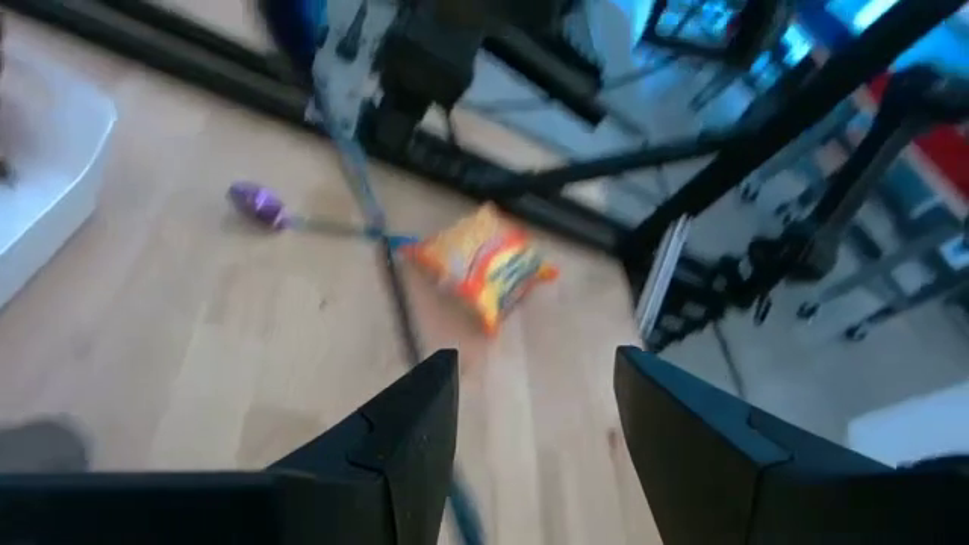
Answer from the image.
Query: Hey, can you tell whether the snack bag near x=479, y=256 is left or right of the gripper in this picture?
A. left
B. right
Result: A
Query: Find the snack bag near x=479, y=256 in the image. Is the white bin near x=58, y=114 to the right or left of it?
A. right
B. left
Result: B
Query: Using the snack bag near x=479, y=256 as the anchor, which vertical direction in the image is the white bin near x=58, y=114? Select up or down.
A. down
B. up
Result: B
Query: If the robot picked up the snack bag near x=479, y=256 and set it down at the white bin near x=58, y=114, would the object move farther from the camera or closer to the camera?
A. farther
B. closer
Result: B
